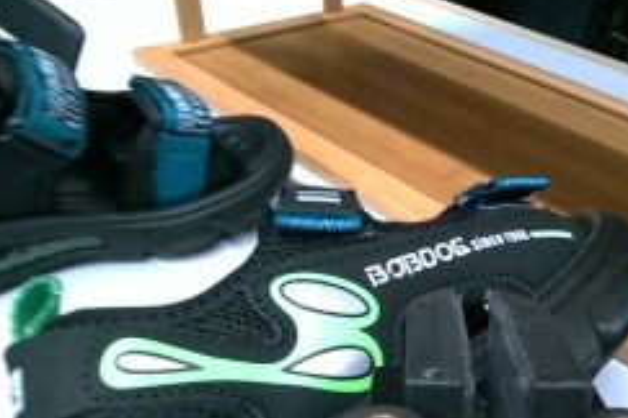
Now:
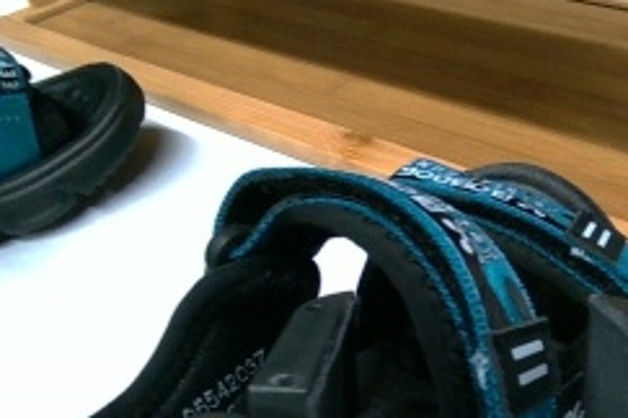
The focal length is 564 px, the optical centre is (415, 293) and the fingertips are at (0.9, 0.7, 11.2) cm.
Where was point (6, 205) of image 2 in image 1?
[162, 228]
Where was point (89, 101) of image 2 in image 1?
[246, 150]
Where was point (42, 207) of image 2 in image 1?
[190, 236]
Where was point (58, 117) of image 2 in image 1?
[225, 162]
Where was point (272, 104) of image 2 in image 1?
[396, 179]
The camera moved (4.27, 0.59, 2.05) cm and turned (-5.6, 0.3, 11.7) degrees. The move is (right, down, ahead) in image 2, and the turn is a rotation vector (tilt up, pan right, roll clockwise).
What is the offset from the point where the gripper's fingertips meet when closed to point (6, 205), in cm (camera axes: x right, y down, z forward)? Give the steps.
In image 1: (162, 228)
Lens distortion: small
Without the rotation = (162, 228) rotated by (5.6, -0.3, -11.7) degrees = (142, 226)
Parallax in x = 142 - 6 = 136 px
Pixels from centre = 142 - 415 = -273 px
Depth = (focal length · move right - pixels from centre · move ahead) / parallax = (564 · 4.27 - (-273) · 2.05) / 136 = (2408.28 - (-559.65)) / 136 = 2967.93 / 136 = 21.8 cm
Right of the camera ≈ -16.0 cm
Down from the camera ≈ -3.5 cm
Offset = (right, down, depth) - fingertips = (-16.0, -3.5, 21.8) - (0.9, 0.7, 11.2) = (-16.9, -4.2, 10.6) cm
Would closing now pinch that exact spot? no
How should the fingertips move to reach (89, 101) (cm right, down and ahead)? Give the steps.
In image 1: (246, 150)
Lens distortion: small
Without the rotation = (246, 150) rotated by (5.6, -0.3, -11.7) degrees = (206, 129)
Parallax in x = 206 - 89 = 117 px
Pixels from centre = 206 - 415 = -209 px
Depth = (focal length · move right - pixels from centre · move ahead) / parallax = (564 · 4.27 - (-209) · 2.05) / 117 = (2408.28 - (-428.45)) / 117 = 2836.73 / 117 = 24.2 cm
Right of the camera ≈ -14.1 cm
Down from the camera ≈ -8.4 cm
Offset = (right, down, depth) - fingertips = (-14.1, -8.4, 24.2) - (0.9, 0.7, 11.2) = (-15.0, -9.1, 13.0) cm
Would closing now pinch that exact spot? no
